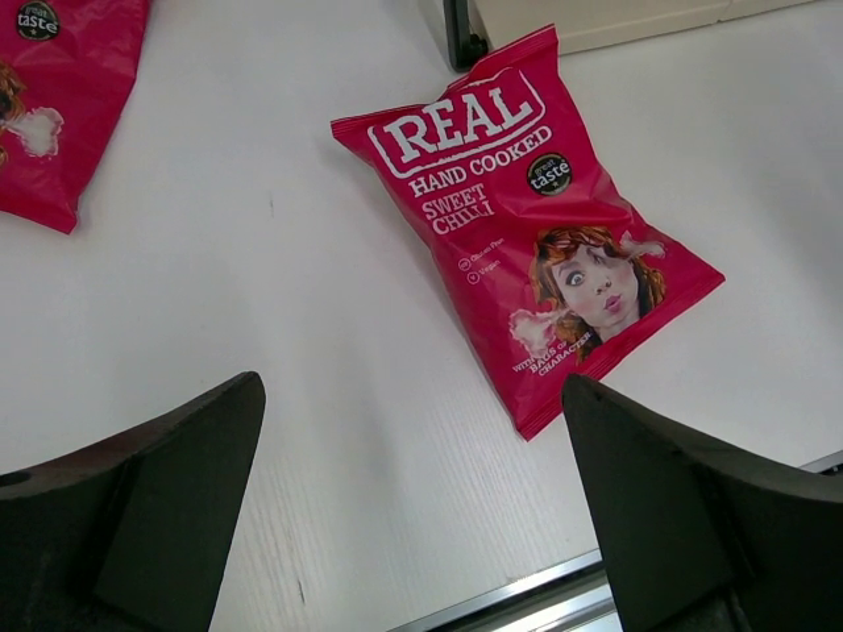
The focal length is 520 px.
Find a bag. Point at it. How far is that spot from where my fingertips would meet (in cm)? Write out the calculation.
Where the fingertips would meet: pixel (416, 387), depth ≈ 14.9 cm
Bag: pixel (560, 279), depth ≈ 34.9 cm
Ahead = object depth - fingertip depth = 34.9 - 14.9 = 20.0 cm
Right of the fingertips ≈ 9.5 cm
Down from the fingertips ≈ -4.7 cm
Total distance = √(ahead² + right² + down²) = √(20.0² + 9.5² + (-4.7)²) = 22.6 cm
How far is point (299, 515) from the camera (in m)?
0.349
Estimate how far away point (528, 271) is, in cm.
34.6
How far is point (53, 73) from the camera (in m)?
0.382
